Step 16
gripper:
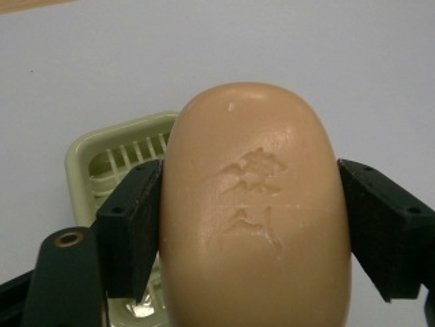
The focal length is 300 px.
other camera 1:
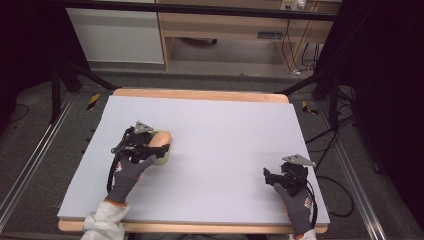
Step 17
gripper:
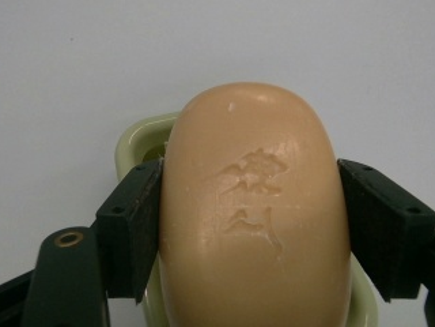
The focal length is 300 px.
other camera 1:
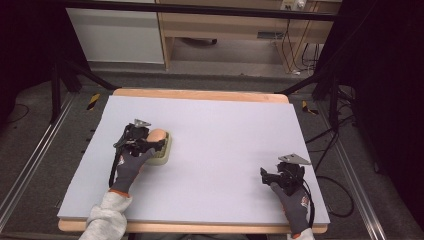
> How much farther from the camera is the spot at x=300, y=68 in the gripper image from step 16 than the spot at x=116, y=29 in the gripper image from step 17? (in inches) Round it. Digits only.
2
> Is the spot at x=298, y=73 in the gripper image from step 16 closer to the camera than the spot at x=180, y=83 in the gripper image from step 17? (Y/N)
N
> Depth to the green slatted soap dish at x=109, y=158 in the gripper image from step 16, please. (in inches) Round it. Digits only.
8
